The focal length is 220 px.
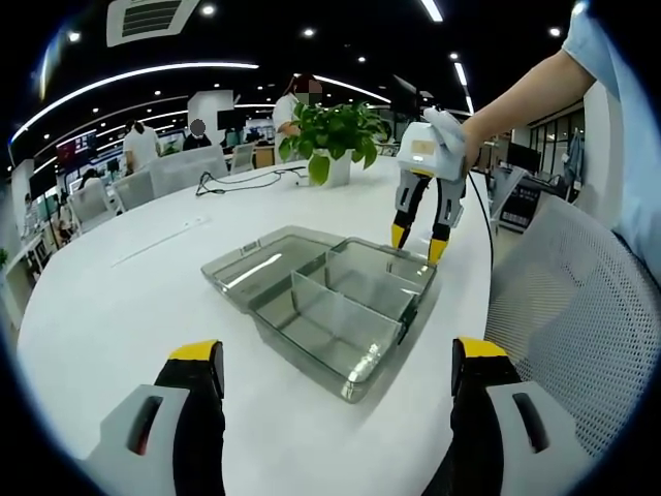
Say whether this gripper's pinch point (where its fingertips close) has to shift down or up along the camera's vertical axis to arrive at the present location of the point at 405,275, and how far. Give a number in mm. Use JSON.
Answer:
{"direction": "up", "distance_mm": 26}

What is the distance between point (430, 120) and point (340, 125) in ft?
1.524

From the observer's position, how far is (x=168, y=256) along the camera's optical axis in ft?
1.045

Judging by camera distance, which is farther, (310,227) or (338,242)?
(310,227)

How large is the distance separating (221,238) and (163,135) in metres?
6.163

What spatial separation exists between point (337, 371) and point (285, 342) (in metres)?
0.046

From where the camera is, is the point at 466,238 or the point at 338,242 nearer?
the point at 338,242

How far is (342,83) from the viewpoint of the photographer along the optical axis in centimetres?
434.1

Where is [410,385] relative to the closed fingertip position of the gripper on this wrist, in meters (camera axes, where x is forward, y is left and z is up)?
(0.031, -0.058, -0.056)

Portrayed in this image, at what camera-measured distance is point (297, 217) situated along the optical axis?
46.5 centimetres

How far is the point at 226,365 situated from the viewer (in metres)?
0.158

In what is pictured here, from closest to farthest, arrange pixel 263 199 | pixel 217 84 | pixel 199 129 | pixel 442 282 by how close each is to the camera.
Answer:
1. pixel 442 282
2. pixel 263 199
3. pixel 199 129
4. pixel 217 84

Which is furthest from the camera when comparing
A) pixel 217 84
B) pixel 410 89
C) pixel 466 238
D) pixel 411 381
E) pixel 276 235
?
pixel 217 84

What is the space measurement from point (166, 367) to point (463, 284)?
1.037ft

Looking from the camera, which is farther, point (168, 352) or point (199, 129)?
point (199, 129)

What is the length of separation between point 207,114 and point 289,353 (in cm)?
595.3

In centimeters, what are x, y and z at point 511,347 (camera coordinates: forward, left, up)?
(17.2, -20.5, -11.7)

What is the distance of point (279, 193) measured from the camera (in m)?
0.648

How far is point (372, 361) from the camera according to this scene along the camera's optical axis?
0.129m

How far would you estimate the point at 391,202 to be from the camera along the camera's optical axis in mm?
571

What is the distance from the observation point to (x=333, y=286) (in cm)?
26.1

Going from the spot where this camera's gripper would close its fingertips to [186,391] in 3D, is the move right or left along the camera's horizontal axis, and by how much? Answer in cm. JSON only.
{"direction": "left", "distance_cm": 6.1}

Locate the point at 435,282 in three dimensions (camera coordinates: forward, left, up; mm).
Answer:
(267, -132, -47)

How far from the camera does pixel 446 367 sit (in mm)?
157

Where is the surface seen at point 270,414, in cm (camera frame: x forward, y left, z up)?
(12.3, 5.0, -12.6)

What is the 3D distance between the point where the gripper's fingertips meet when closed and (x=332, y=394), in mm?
63

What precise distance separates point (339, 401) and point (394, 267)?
0.161 meters
